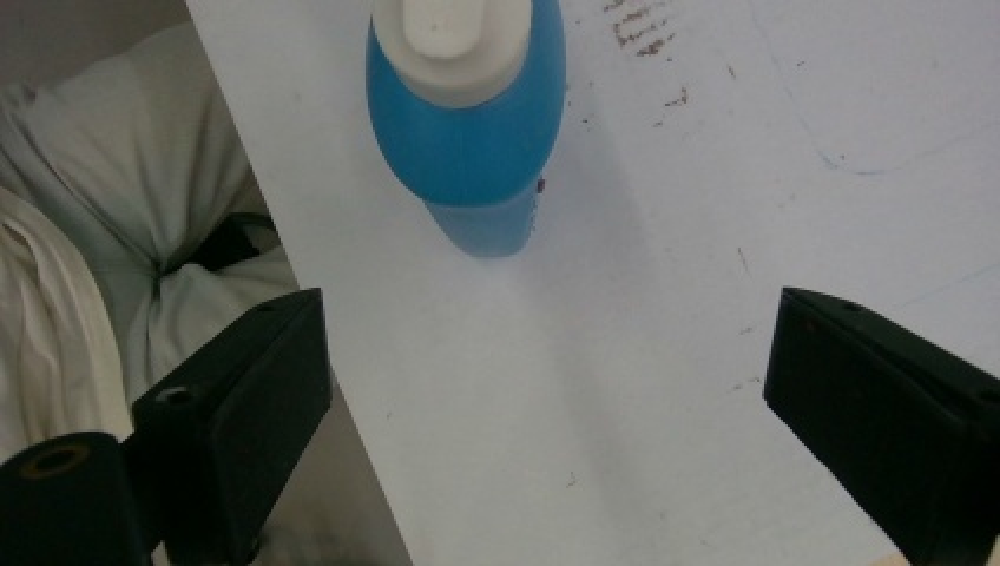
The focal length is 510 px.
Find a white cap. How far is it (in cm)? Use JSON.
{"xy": [454, 41], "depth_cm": 9.5}
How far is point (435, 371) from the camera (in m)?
0.29
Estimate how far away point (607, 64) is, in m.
0.29
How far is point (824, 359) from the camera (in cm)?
8.1
